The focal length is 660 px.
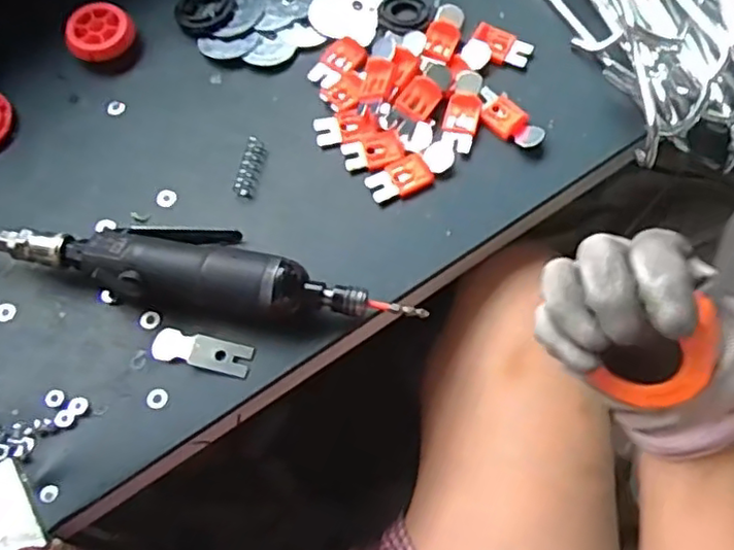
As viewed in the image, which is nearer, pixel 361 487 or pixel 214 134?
pixel 214 134

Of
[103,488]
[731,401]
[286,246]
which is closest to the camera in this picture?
[731,401]

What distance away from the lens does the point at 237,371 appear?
424 millimetres

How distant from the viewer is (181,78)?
1.677 feet

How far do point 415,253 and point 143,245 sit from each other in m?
0.172

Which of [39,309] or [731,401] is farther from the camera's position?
[39,309]

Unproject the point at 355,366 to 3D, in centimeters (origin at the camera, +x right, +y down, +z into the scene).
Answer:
(-1.6, 13.4, 96.3)

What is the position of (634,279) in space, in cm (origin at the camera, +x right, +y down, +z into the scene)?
(11.4, 0.2, 27.3)

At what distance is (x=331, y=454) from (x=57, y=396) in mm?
581

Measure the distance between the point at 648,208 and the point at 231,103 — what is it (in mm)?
398

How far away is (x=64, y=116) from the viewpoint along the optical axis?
497 mm

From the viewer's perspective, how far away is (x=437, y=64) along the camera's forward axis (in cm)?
48.8

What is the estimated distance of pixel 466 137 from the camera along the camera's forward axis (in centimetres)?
47.5

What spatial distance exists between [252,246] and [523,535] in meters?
0.271

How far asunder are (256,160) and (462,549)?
1.028ft

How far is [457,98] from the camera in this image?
0.481m

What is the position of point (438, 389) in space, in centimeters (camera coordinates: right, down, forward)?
(5.5, 8.8, 50.1)

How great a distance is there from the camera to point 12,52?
0.507m

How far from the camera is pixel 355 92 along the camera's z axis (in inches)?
19.14

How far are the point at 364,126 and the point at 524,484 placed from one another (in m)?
0.277

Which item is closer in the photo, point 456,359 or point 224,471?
point 456,359

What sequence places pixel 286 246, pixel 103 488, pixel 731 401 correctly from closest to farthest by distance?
1. pixel 731 401
2. pixel 103 488
3. pixel 286 246

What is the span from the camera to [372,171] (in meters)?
0.471
